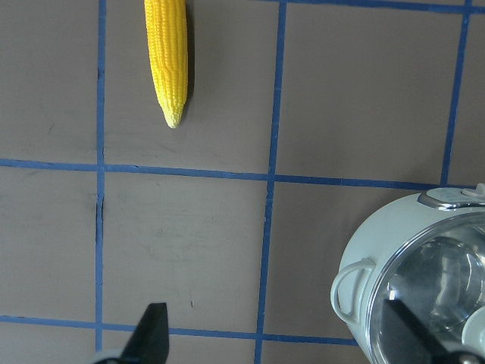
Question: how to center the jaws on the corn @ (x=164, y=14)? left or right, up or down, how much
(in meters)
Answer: Left by 0.111 meters / up by 0.233 meters

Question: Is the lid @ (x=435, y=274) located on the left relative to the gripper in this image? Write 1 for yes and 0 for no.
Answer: 0

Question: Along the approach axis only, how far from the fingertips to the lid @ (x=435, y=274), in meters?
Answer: About 0.295 meters

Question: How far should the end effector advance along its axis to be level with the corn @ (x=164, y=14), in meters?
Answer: About 0.291 meters

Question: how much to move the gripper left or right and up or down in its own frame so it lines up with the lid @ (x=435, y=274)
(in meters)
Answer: Right by 0.240 meters / down by 0.096 meters

